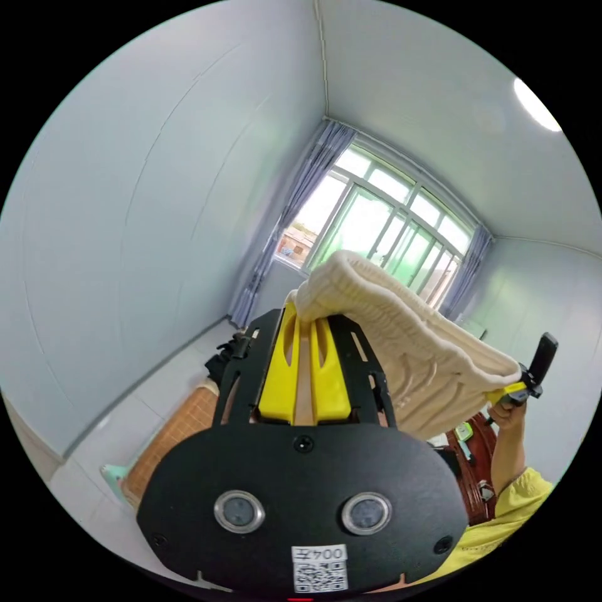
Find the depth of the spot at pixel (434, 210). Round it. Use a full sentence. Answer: Seen from the camera, the spot at pixel (434, 210) lies at a depth of 2.0 metres.
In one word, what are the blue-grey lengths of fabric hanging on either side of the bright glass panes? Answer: Curtains
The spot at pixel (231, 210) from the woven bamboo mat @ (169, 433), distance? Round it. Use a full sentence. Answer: The actual distance between the spot at pixel (231, 210) and the woven bamboo mat @ (169, 433) is close to 1.6 metres.
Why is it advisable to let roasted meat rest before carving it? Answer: Resting allows the meat to retain more of its juices when it is carved.
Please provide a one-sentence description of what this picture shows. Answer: A fisheye view in a pale-walled room shows a black gripper with yellow fingers near a cream ribbed fabric item, which a person in yellow clothing is also holding with a gripping tool.
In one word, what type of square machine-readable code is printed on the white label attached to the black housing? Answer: QR
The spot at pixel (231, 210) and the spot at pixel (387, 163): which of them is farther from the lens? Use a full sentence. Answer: Between the spot at pixel (231, 210) and the spot at pixel (387, 163), the greater distance from the camera belongs to the spot at pixel (387, 163).
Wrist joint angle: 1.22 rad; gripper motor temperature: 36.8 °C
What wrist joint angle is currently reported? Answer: 1.22 rad
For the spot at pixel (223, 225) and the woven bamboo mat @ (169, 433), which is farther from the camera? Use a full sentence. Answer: In terms of distance to the camera, between the spot at pixel (223, 225) and the woven bamboo mat @ (169, 433) the larger belongs to the spot at pixel (223, 225).
